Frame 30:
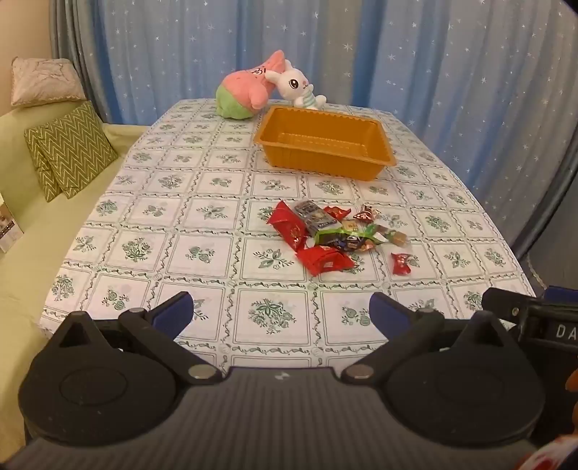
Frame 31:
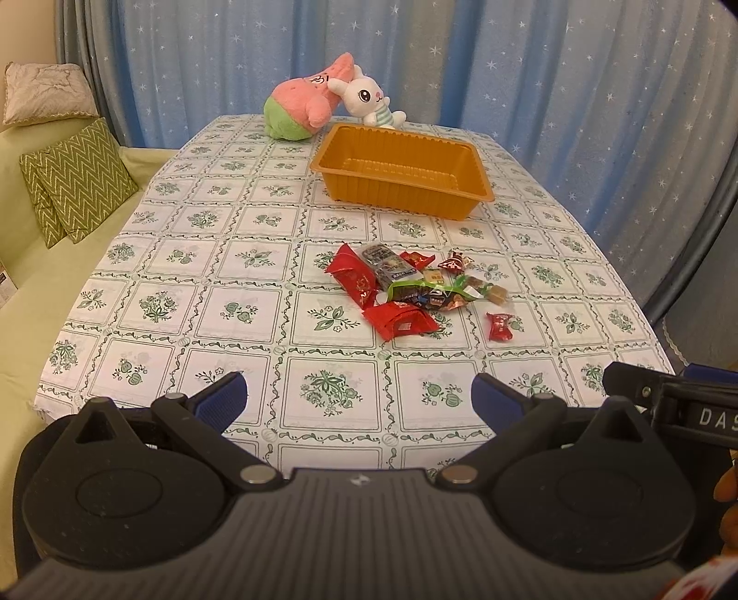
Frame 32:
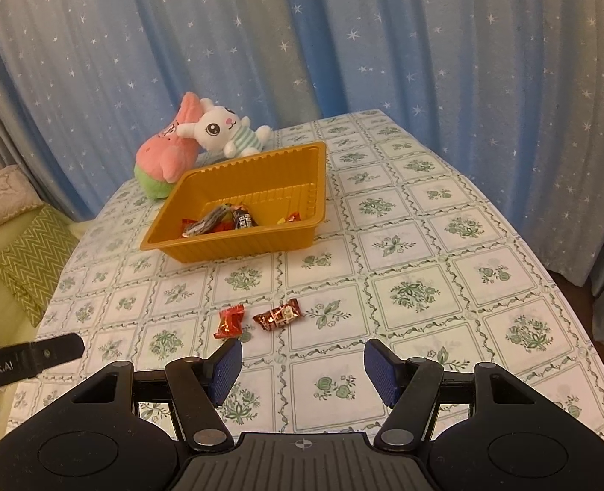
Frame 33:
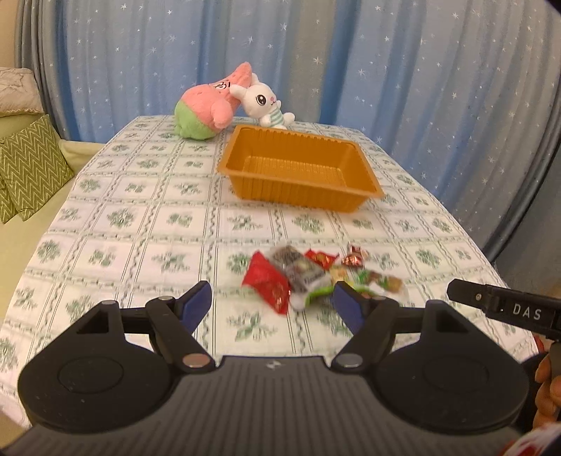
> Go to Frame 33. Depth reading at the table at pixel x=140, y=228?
13.9 inches
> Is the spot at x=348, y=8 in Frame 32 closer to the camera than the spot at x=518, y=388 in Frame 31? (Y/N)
N
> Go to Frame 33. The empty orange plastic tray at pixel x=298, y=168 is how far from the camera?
21.6 inches
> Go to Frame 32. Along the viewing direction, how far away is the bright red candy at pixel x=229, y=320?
13.4 inches
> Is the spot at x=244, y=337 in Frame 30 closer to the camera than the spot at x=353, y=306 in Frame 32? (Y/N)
Y
